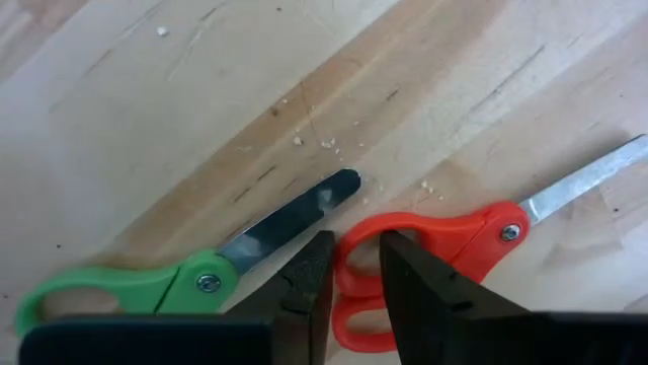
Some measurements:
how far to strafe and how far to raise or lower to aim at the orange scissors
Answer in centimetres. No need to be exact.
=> right: 4, up: 0
